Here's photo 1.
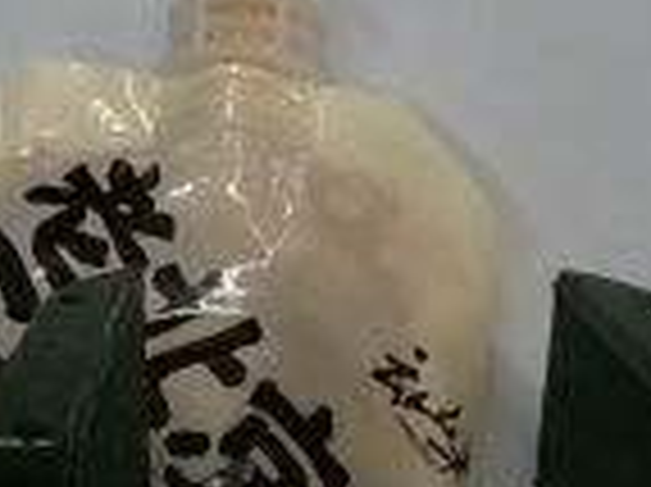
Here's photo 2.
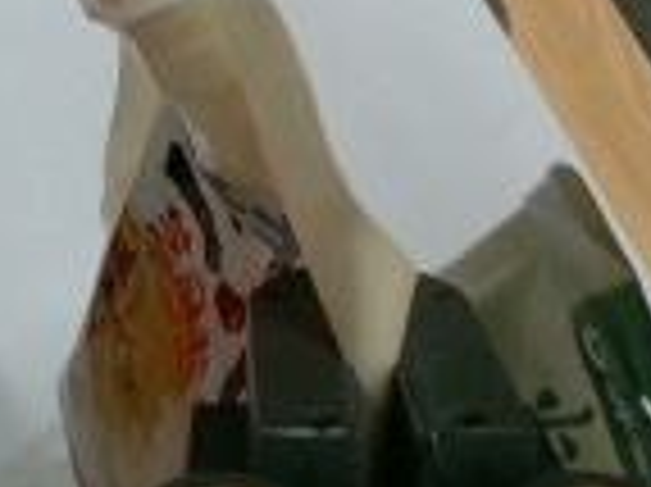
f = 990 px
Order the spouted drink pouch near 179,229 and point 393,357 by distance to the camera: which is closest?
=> Point 393,357.
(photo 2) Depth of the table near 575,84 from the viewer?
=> Approximately 0.468 m.
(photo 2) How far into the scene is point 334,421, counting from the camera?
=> Approximately 0.081 m.
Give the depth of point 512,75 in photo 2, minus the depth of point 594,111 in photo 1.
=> 0.287 m.
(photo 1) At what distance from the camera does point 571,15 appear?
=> Approximately 0.147 m.
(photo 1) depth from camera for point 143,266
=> Approximately 0.122 m.
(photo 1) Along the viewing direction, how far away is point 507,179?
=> Approximately 0.136 m.
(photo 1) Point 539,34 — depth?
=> Approximately 0.146 m.
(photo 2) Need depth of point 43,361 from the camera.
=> Approximately 0.311 m.
